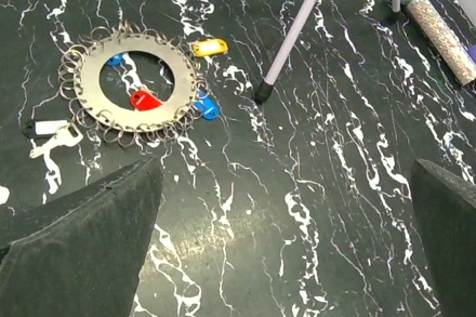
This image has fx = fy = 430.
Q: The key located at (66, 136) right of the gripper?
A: no
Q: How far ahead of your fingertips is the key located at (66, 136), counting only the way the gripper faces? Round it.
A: I'd say 0.19 m.
